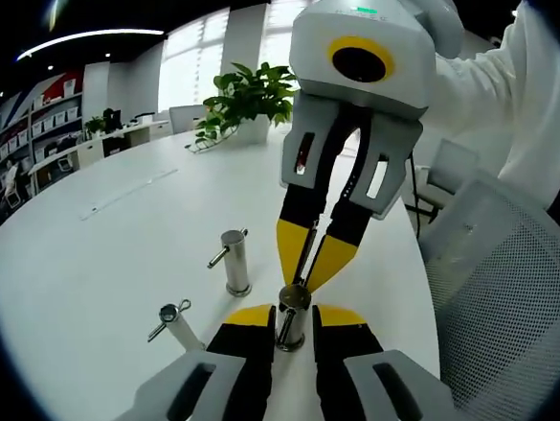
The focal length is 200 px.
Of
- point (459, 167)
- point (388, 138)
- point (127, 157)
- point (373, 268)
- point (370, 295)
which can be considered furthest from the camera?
point (459, 167)

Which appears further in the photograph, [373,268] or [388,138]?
[373,268]

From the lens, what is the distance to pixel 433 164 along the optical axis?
157.9cm

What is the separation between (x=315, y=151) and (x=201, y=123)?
83.4cm

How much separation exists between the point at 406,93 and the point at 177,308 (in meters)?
0.17

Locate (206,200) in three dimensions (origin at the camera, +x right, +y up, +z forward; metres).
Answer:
(-0.133, 0.018, 0.349)

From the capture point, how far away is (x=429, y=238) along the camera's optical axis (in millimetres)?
262

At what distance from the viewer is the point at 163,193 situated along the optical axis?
37.0 centimetres

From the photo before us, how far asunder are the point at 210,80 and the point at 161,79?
1477 mm

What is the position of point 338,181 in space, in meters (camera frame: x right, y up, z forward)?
(0.144, 0.072, 0.483)

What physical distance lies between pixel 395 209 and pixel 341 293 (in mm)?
273

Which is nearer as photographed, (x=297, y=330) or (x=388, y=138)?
(x=388, y=138)

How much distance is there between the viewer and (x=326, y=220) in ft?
1.05

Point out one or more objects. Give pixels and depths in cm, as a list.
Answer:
- cotter pin (286, 326): 11.8 cm

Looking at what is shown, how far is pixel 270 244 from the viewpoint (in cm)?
25.9

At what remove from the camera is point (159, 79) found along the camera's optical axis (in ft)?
9.63

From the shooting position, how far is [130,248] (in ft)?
0.72

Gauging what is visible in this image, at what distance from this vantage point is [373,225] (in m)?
0.31
